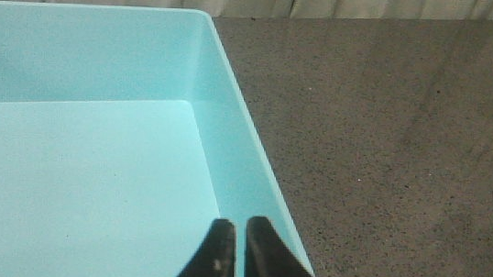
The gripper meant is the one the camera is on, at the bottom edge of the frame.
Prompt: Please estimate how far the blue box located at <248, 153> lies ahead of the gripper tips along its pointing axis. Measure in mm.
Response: 186 mm.

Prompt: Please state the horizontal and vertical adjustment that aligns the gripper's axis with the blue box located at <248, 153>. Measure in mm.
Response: 9 mm right, 42 mm down.

